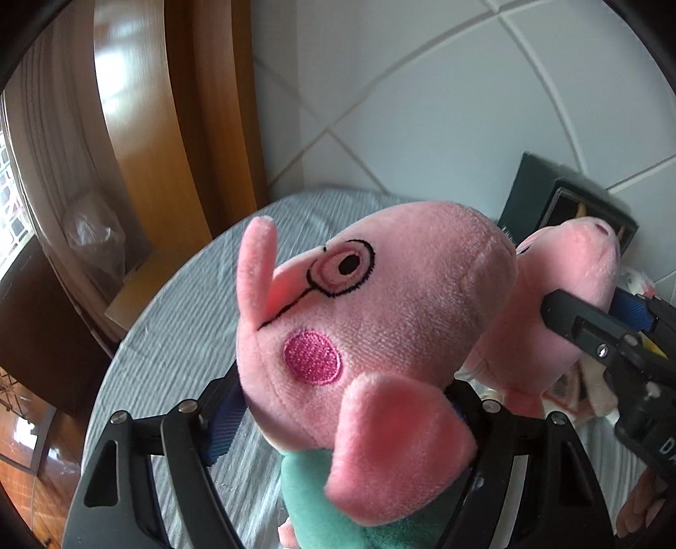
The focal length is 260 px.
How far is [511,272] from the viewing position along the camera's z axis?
2.79 inches

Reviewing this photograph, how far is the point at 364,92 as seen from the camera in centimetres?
36.9

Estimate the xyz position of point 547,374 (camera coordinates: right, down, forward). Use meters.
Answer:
(0.093, 0.039, 0.081)

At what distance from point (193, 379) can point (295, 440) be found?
241 millimetres

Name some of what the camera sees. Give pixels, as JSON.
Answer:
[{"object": "blue pig", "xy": [570, 270]}, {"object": "green dress", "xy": [310, 493]}]

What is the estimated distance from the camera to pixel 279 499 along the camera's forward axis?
171mm

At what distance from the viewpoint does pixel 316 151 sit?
1.589 ft

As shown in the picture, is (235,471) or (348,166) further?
(348,166)

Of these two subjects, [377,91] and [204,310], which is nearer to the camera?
[204,310]

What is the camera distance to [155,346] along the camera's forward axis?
270 mm

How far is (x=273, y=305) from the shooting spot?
0.077 m

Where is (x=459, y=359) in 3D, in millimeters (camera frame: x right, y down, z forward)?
(36, 22, 69)

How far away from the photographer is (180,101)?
31.6 centimetres

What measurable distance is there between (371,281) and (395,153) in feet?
1.502

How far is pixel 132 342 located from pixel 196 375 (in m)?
0.127

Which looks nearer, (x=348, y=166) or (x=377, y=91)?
(x=377, y=91)

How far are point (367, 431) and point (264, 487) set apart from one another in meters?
0.207

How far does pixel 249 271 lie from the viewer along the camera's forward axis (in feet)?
0.237
